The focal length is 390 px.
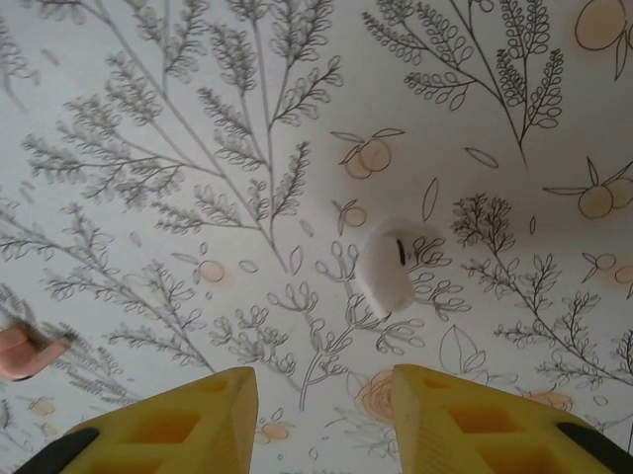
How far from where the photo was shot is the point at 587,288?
127 millimetres

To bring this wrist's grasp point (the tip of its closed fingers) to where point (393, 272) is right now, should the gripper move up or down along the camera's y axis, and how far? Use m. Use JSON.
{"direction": "up", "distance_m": 0.024}

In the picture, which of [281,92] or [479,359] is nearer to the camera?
[281,92]

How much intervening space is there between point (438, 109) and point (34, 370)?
0.592 feet

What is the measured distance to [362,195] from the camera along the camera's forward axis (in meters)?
0.117

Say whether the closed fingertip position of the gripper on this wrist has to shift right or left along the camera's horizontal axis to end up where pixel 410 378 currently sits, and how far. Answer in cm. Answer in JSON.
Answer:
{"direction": "right", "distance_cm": 1.8}

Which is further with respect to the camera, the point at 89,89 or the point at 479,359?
the point at 479,359

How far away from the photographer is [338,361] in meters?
0.155

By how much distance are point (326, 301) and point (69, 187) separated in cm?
9.4

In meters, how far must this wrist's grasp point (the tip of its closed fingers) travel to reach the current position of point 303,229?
0.050

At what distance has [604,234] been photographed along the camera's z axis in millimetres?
117

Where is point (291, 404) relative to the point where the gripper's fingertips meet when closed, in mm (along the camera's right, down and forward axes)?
(-14, 39, 78)

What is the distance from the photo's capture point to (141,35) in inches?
3.92

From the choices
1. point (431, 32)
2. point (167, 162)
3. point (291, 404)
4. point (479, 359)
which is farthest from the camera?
point (291, 404)

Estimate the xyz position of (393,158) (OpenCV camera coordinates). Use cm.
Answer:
(2.1, -2.2, 11.0)

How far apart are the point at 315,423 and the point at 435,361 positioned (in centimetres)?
6.6

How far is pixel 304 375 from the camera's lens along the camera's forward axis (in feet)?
0.527

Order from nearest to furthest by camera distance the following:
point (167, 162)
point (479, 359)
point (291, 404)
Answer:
point (167, 162) → point (479, 359) → point (291, 404)

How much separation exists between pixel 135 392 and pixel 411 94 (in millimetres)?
172

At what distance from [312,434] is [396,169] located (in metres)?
0.135

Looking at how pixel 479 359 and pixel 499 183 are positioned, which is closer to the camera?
pixel 499 183

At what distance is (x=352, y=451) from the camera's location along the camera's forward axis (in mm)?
186

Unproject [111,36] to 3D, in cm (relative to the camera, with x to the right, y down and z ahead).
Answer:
(-5.5, -5.3, 10.0)

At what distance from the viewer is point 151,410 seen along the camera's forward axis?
0.231 ft

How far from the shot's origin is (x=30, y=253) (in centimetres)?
14.0

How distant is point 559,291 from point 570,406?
0.205 feet

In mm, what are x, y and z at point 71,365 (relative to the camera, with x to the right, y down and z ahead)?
(-111, 58, 171)
